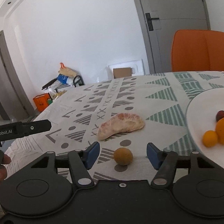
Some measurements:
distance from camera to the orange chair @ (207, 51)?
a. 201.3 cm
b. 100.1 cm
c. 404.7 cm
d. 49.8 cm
d
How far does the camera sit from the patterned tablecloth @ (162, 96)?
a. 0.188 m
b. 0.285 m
b
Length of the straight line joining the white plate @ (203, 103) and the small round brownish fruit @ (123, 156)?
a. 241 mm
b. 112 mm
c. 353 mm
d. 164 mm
d
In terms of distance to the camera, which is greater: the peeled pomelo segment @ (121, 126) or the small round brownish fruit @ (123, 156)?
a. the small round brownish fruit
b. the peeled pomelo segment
b
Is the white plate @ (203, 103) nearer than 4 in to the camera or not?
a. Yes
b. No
b
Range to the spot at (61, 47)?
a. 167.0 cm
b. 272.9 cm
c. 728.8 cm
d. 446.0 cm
a
